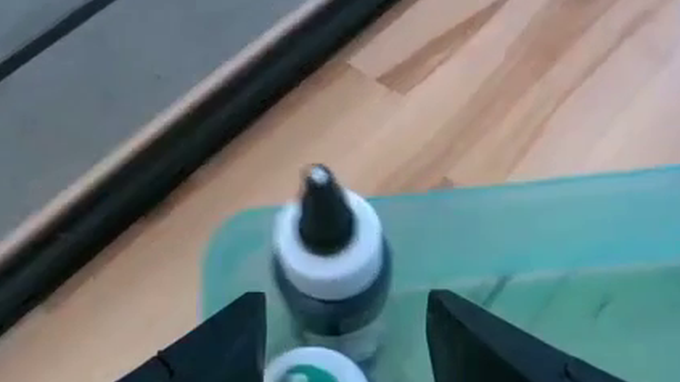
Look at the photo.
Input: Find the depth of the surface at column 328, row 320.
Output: The surface at column 328, row 320 lies at roughly 0.140 m from the camera.
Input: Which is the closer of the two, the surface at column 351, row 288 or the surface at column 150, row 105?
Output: From the camera's viewpoint, the closer of the surface at column 351, row 288 and the surface at column 150, row 105 is the surface at column 351, row 288.
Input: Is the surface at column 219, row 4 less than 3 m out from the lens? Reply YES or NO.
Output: YES
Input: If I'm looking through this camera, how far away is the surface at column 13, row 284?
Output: Along the camera's viewing axis, the surface at column 13, row 284 is 0.213 m out.
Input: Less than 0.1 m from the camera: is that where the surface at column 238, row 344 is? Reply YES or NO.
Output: YES
